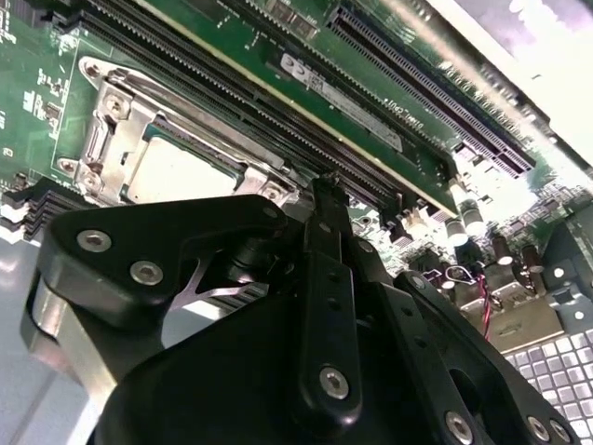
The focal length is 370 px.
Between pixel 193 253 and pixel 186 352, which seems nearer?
pixel 186 352

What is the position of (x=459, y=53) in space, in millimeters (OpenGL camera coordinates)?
(52, 54, -116)

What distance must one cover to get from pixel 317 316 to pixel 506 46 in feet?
0.187

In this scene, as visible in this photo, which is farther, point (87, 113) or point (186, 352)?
point (87, 113)

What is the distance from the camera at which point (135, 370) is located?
0.198 feet

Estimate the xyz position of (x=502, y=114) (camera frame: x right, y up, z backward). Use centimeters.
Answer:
(7.2, 3.8, -12.8)

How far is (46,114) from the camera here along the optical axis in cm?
14.9

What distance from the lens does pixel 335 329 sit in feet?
0.251

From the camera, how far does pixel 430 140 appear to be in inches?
5.48

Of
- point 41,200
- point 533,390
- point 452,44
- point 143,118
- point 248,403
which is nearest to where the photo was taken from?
point 248,403

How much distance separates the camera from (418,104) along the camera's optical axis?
0.130m

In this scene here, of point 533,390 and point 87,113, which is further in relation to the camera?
point 87,113

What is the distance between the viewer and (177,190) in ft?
0.529

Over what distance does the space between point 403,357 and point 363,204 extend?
95 mm

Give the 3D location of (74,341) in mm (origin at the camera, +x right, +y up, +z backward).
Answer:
(-43, -23, -71)

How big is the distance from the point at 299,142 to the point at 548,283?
0.133 m

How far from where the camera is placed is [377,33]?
0.105 metres

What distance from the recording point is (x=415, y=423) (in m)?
0.066

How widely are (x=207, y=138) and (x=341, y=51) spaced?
61 mm

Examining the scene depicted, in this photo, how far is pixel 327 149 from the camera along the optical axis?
5.57 inches

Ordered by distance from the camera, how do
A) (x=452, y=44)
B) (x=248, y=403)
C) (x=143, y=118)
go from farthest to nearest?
(x=143, y=118) > (x=452, y=44) > (x=248, y=403)

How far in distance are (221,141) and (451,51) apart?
87 millimetres
